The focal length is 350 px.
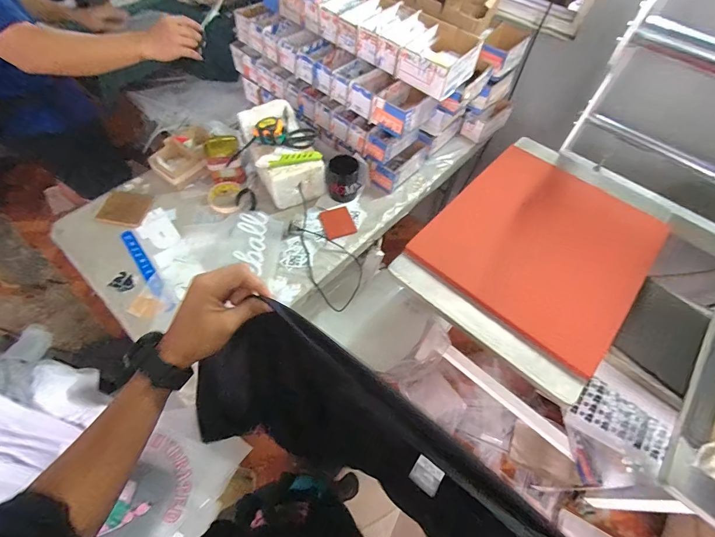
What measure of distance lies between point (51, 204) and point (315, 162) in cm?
173.5

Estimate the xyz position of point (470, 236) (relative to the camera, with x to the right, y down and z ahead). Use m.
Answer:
(0.240, -0.069, 0.736)

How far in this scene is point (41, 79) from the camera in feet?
3.16

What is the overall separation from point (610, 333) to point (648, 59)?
68.5 cm

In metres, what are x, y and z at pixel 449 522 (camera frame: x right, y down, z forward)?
(0.149, 0.410, 0.559)

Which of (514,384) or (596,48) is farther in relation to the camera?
(514,384)

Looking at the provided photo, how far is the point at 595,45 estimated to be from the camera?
0.93 metres

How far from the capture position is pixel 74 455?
326mm

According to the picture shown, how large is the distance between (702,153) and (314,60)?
98.0cm

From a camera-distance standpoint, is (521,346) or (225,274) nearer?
(225,274)

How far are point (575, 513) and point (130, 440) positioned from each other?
4.790 ft

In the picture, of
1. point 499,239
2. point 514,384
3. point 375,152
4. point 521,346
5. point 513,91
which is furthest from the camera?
point 514,384

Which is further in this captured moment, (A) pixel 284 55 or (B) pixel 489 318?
(A) pixel 284 55

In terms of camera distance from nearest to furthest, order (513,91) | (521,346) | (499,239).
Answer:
1. (521,346)
2. (499,239)
3. (513,91)

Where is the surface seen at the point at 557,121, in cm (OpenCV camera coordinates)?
(60.4, -44.2, 104.5)

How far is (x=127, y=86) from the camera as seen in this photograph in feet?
4.00

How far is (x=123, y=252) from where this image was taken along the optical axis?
940 mm

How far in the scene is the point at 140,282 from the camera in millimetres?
797

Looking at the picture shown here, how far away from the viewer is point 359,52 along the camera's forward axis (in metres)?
0.87

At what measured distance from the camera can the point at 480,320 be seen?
2.149ft

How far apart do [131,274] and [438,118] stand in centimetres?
88.0

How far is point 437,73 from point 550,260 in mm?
481

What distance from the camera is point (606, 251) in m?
0.69
